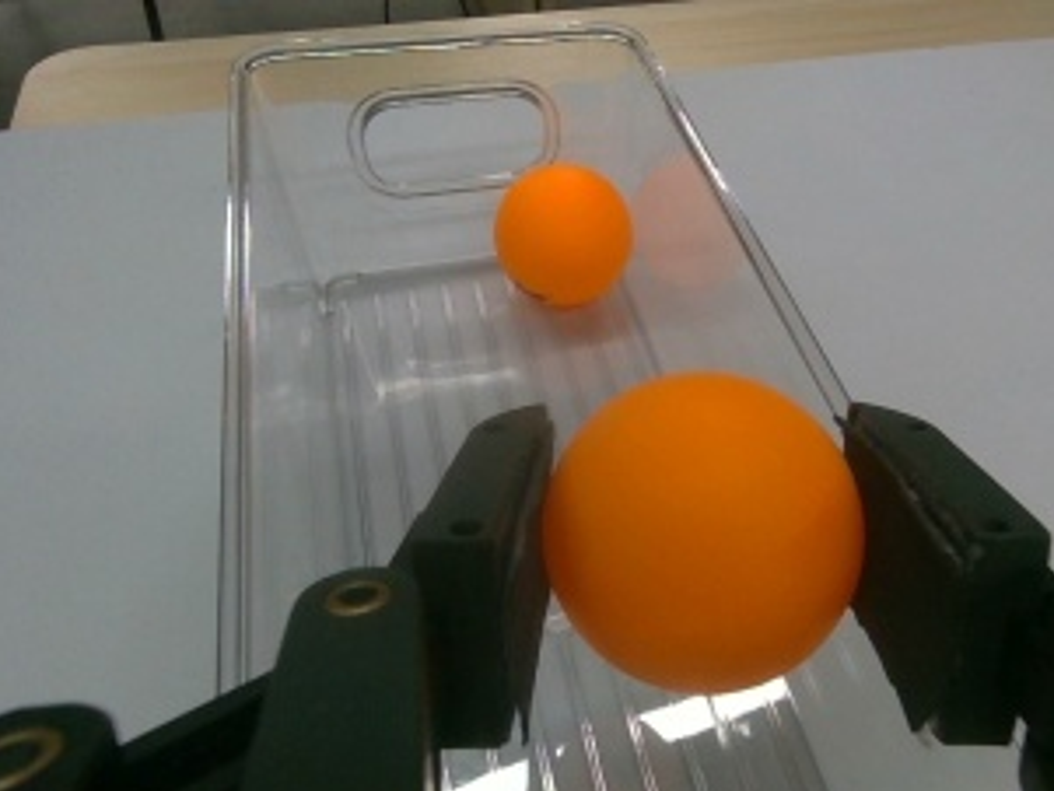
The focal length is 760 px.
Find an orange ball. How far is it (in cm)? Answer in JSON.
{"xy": [698, 530], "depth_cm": 7.5}
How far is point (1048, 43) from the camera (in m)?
0.359
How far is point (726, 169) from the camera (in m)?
0.285
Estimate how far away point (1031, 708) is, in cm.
7.0
